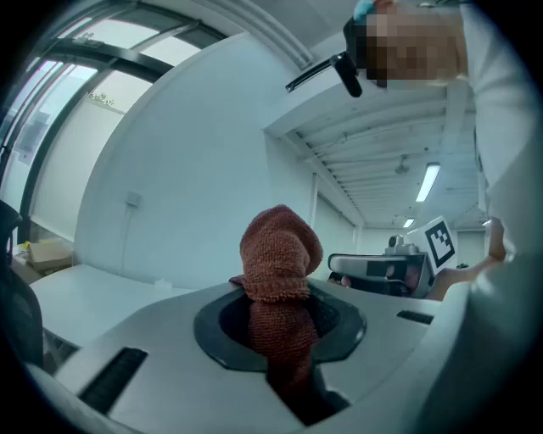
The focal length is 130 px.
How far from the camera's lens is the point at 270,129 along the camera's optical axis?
1.280m

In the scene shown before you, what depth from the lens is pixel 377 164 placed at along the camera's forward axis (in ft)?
5.232

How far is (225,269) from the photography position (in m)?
0.972

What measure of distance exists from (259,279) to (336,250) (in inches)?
134.42

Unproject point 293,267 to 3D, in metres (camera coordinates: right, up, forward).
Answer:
(0.012, -0.031, 0.073)

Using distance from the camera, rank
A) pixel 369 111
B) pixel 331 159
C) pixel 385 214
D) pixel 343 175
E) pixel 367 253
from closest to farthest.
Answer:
pixel 369 111 → pixel 331 159 → pixel 343 175 → pixel 385 214 → pixel 367 253

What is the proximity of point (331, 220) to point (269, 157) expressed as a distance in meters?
2.117

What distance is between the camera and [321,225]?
7.999 feet

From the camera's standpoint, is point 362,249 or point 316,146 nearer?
point 316,146

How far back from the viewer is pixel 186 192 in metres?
0.791

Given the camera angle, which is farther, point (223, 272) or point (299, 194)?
point (299, 194)

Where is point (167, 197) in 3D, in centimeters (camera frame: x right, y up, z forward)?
(-70.2, 11.4, 70.6)

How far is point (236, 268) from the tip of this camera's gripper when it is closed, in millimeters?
1071

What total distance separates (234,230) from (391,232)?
476.9cm

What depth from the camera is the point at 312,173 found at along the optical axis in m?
1.975

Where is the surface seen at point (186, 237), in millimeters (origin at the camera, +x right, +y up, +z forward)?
(-605, -159, 783)

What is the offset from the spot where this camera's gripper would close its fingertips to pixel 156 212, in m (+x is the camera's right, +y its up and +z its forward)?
(-0.759, 0.070, 0.546)

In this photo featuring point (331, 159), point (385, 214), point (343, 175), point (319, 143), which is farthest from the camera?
point (385, 214)

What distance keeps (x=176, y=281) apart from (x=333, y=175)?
261.0 cm

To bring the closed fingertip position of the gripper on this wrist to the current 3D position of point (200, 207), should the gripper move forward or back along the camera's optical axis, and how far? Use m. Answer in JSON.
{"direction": "forward", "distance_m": 0.753}

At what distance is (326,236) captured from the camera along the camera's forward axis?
2548 millimetres

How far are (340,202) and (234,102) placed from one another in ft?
8.917

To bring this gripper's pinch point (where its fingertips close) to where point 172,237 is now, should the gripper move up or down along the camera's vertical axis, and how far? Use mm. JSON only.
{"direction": "down", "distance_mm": 99}

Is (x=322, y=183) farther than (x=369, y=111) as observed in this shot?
Yes

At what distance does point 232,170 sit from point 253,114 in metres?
0.738

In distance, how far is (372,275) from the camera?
0.128 meters

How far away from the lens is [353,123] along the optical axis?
1.128 metres
